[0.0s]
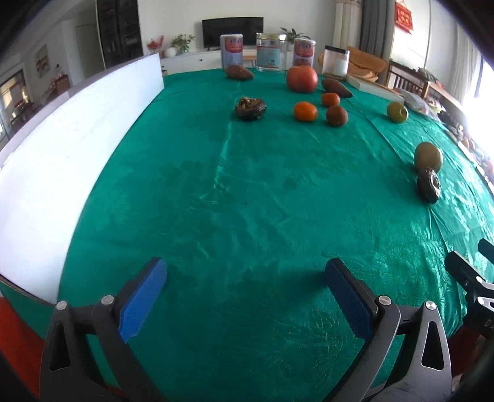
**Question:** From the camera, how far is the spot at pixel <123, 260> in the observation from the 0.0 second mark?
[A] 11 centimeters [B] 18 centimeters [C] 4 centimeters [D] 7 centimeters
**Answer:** A

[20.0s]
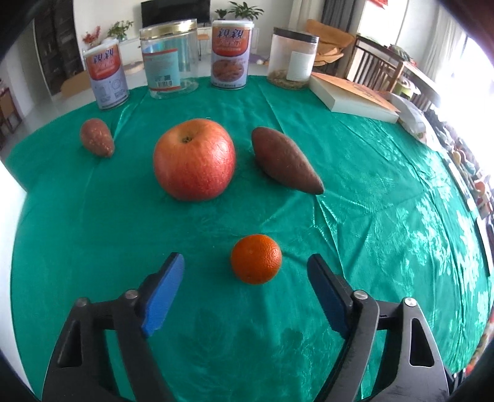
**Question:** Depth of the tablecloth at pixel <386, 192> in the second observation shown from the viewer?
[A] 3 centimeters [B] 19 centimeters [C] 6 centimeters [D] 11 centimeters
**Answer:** B

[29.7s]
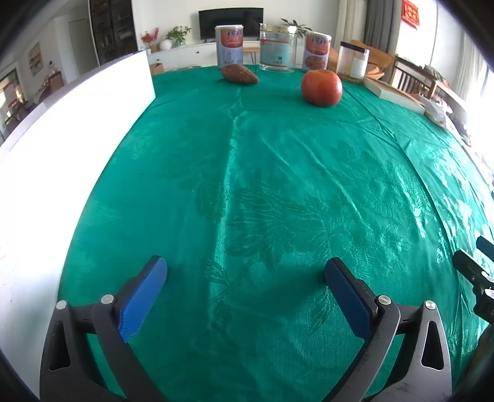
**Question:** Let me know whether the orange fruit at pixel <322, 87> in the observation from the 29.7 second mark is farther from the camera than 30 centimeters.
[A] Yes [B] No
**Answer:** B

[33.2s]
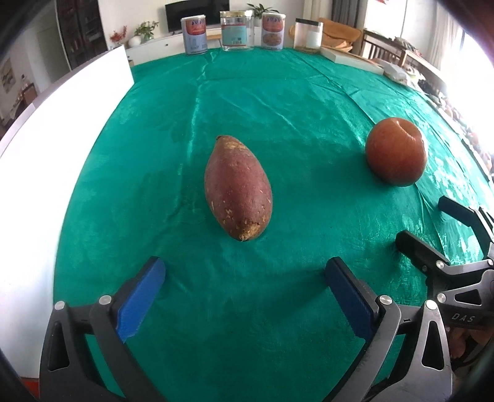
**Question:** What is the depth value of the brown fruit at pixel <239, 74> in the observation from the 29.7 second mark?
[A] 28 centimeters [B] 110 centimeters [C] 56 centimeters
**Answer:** A

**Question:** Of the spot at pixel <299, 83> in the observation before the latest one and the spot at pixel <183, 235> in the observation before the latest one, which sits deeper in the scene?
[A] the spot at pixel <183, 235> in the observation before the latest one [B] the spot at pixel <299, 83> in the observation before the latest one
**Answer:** B

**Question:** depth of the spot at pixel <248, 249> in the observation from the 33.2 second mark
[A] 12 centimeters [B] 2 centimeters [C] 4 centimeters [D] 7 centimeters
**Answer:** A

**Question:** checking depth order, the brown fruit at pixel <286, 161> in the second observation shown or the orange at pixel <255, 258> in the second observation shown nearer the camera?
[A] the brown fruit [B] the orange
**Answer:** B

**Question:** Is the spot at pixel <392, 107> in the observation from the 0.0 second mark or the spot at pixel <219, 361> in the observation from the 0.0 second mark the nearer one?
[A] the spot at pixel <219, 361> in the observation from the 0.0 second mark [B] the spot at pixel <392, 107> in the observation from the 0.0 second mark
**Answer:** A

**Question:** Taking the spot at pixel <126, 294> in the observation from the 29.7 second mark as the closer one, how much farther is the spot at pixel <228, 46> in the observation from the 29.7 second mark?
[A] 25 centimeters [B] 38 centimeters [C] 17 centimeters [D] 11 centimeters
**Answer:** A

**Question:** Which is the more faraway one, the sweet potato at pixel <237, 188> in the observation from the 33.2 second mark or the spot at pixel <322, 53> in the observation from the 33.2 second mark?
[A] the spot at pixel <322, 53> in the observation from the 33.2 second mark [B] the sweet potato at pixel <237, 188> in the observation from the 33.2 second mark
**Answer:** A

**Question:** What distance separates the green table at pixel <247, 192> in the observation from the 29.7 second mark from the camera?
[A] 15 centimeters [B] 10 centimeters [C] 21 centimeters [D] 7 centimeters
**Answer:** A

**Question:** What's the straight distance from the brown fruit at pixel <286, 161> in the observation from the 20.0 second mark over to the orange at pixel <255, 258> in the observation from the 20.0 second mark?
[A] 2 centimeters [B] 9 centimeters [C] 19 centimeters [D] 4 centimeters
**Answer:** B

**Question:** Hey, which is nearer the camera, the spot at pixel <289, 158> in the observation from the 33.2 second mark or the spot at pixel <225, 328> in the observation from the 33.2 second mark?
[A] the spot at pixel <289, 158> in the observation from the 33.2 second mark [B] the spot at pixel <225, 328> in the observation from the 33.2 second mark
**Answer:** B

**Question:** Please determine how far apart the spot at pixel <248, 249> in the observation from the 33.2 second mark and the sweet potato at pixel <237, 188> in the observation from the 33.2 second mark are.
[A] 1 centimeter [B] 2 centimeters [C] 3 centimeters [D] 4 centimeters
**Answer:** D

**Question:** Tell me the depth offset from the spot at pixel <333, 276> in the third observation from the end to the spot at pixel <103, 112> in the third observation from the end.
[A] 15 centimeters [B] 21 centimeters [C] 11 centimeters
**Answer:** A

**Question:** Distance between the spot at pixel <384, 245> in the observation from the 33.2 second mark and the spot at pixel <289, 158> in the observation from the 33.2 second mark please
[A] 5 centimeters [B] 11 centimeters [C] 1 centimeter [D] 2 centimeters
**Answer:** B

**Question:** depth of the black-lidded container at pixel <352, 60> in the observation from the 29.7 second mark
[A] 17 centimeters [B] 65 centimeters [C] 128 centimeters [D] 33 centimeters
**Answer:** D

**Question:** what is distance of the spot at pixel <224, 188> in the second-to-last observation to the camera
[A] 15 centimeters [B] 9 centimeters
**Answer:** A

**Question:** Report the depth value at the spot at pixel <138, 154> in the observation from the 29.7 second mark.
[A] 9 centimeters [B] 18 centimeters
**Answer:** B

